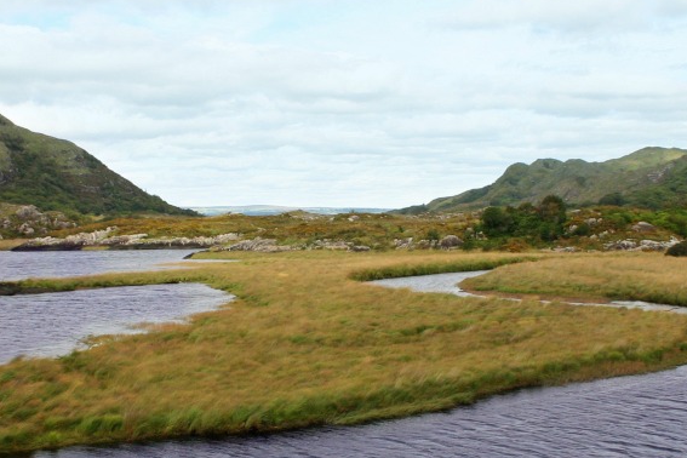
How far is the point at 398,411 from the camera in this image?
1228 inches

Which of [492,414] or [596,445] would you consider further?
[492,414]

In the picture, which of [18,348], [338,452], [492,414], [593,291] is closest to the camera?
[338,452]

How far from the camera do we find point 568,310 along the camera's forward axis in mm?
53324

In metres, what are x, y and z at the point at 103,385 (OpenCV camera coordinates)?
(-11.16, 7.36, 34.26)

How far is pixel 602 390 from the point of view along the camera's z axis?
3485cm

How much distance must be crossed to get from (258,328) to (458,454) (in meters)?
24.9

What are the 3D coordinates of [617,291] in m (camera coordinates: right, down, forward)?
(24.67, 5.81, 68.63)

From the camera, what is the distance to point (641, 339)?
144 ft

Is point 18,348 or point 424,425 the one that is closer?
point 424,425

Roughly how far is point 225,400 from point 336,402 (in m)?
4.68

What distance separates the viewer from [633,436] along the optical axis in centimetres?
2735

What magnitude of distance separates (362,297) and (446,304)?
9017 mm

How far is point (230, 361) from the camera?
3933 cm

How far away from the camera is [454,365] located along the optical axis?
37.0 metres

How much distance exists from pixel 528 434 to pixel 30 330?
4155 cm

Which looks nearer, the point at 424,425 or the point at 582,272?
the point at 424,425

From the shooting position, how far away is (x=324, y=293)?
6787 cm

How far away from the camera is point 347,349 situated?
4240 cm

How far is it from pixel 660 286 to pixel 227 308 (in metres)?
38.5

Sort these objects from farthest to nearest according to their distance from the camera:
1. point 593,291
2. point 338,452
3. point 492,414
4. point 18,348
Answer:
1. point 593,291
2. point 18,348
3. point 492,414
4. point 338,452

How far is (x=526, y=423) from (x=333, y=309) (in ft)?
95.2

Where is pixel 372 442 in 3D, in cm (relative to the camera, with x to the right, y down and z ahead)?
(105, 792, 2740)
